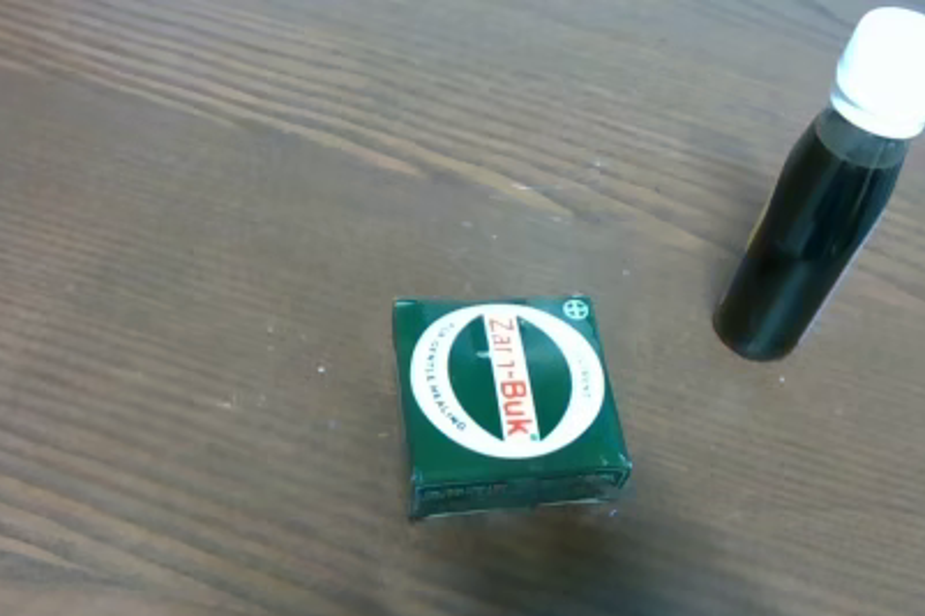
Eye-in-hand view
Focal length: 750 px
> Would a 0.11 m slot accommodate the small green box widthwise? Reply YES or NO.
YES
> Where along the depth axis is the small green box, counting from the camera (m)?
approx. 0.206 m
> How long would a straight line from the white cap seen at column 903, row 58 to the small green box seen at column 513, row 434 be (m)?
approx. 0.142 m
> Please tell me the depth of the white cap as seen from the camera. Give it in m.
approx. 0.194 m
